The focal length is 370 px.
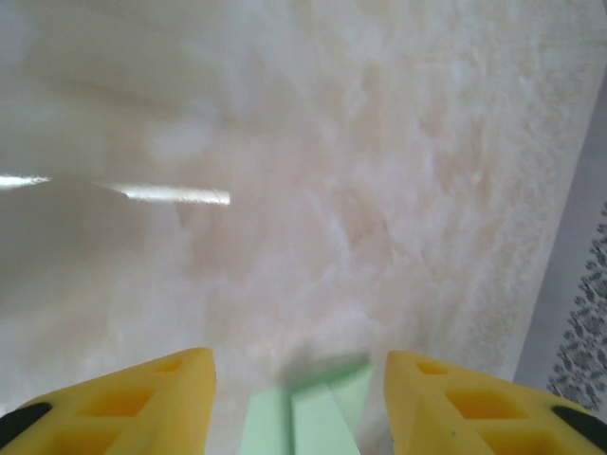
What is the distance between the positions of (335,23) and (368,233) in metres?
0.100

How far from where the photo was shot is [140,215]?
109 mm

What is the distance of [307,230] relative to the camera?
0.530 ft

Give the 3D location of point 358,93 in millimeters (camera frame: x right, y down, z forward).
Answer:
(26, -60, 162)

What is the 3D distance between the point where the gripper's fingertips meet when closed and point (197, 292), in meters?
0.052

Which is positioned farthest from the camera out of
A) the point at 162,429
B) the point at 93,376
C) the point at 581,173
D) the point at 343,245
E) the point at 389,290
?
the point at 581,173

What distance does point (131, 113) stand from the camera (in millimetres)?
100

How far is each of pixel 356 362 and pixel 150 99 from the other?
0.181 m

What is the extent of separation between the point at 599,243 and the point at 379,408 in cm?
51.3

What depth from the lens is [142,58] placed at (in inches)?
3.87

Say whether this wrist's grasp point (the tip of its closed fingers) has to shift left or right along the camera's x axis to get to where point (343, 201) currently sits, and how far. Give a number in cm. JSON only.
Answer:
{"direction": "right", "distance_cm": 2.1}

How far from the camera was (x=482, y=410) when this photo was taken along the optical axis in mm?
71

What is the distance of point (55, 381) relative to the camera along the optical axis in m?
0.103

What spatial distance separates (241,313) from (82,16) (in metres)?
0.106

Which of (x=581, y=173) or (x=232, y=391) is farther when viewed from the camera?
(x=581, y=173)

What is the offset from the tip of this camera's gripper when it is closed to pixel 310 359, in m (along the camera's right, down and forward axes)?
(0.006, 0.030, 0.093)

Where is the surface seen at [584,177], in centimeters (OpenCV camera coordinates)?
(44.2, -8.2, 56.8)

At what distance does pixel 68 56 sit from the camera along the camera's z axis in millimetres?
87

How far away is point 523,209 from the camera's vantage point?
1.265 feet

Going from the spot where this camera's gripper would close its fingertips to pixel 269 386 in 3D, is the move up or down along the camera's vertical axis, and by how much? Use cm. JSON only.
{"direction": "down", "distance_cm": 3.7}

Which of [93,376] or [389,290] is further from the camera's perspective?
[389,290]

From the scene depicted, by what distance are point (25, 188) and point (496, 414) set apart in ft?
0.370

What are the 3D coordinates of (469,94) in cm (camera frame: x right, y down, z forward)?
(11.0, -8.7, 23.7)

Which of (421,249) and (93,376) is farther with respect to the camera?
(421,249)

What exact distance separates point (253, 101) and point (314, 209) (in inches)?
2.13

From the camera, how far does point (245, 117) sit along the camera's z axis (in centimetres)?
12.5

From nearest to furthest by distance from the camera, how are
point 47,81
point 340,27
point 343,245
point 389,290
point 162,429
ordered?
point 162,429
point 47,81
point 340,27
point 343,245
point 389,290
